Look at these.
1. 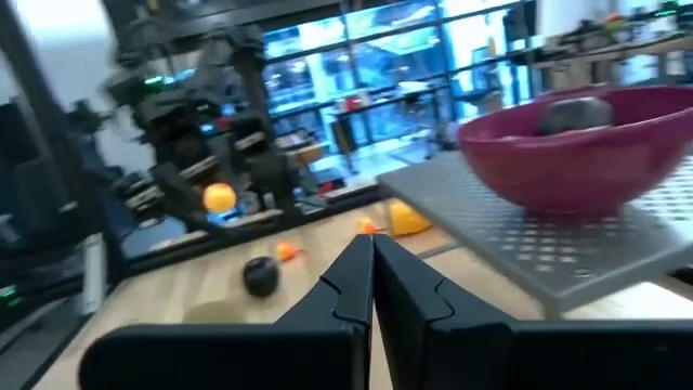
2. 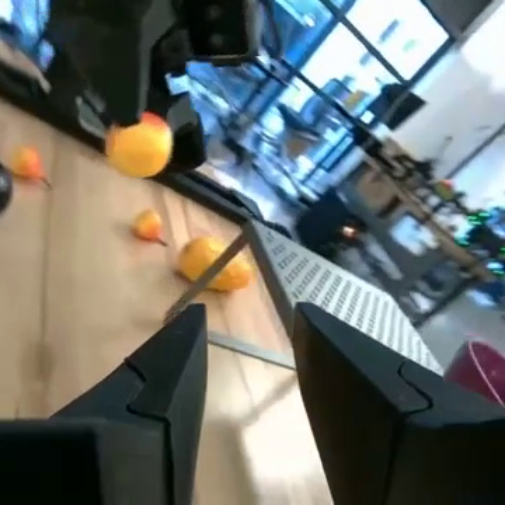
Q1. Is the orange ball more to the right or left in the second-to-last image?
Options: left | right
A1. left

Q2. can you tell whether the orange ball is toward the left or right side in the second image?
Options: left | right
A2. left

